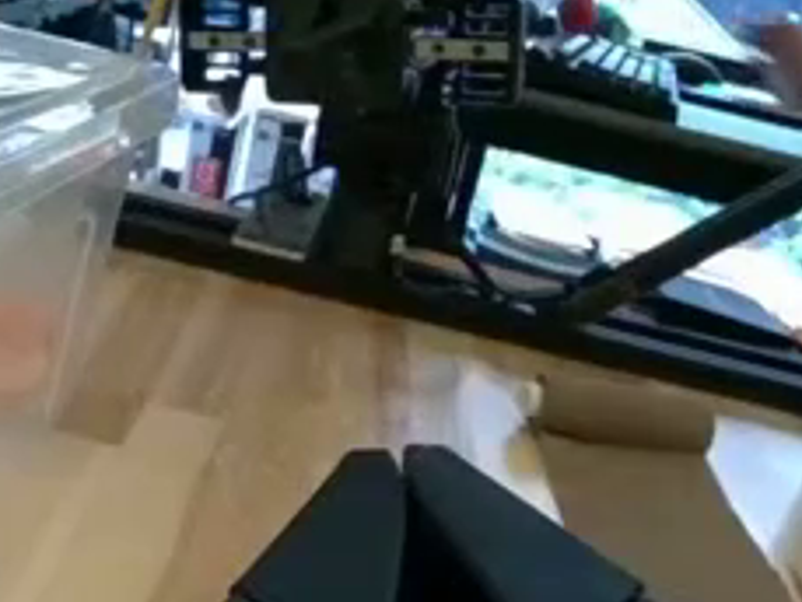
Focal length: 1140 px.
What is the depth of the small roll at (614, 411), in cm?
71.7
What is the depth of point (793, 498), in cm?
66.4
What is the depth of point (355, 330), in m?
0.769
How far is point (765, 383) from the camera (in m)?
0.807
